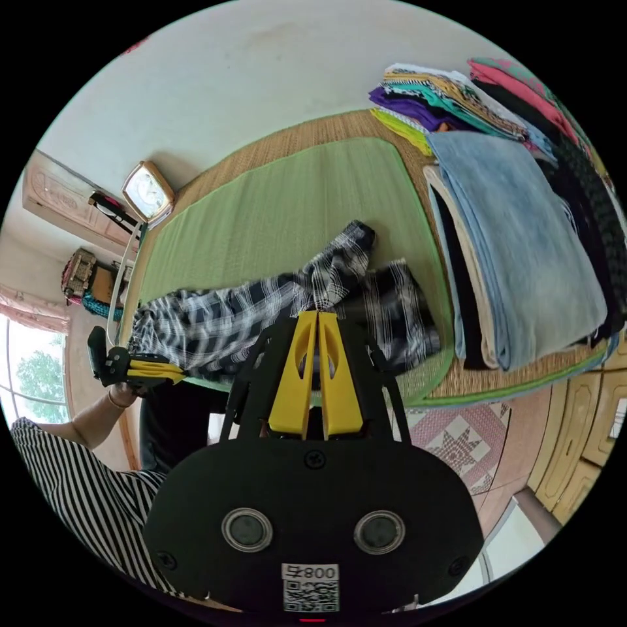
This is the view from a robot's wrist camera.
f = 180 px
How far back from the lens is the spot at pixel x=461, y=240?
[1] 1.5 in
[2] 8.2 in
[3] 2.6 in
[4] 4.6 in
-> [2] 8.2 in
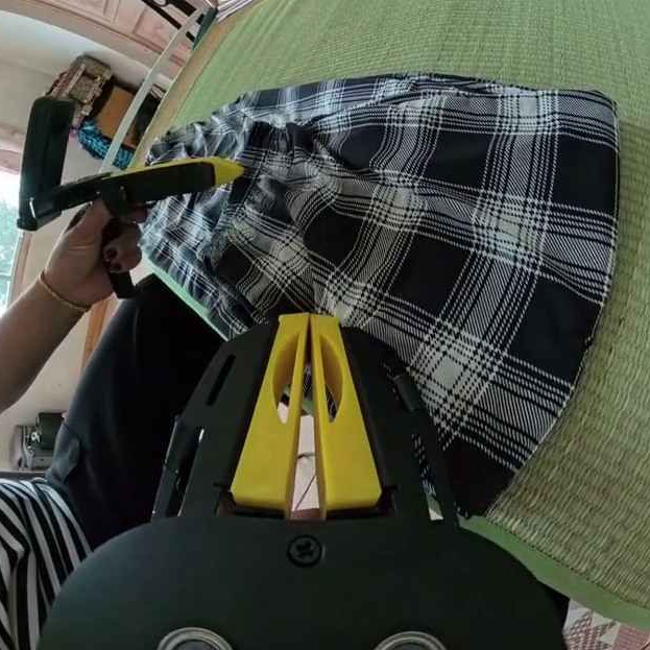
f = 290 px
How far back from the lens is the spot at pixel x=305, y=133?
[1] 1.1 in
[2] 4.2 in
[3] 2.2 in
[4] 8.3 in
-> [4] 8.3 in
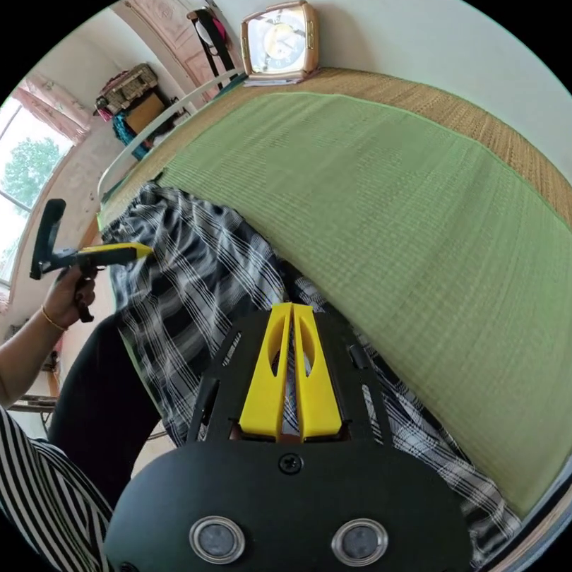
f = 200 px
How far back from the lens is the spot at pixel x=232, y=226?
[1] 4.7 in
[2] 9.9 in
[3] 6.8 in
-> [2] 9.9 in
